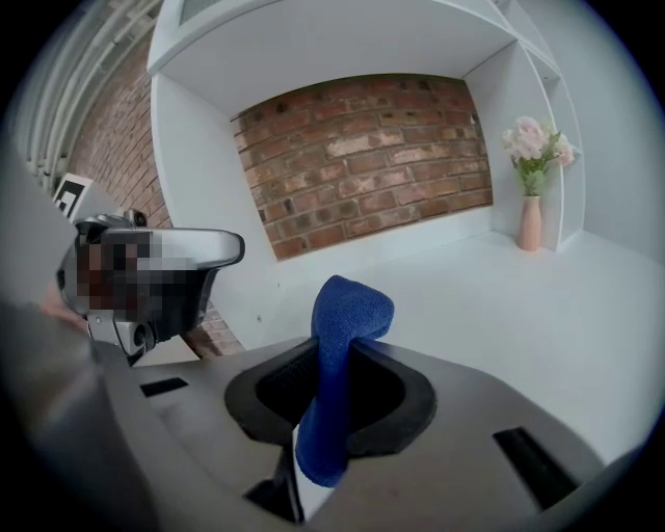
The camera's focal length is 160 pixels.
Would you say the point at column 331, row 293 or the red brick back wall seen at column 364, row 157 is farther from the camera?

the red brick back wall seen at column 364, row 157

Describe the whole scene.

A black gripper holds a blue cloth in front of a white shelving unit with exposed red brick behind it. A pink vase of pale flowers stands on the right, and another device with a pixelated area is on the left. More brick wall and some white pipes or slats show at the upper left.

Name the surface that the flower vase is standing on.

A white shelf

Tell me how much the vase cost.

The photo can't show what the vase cost.

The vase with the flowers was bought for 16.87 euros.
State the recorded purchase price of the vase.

16.87 euros

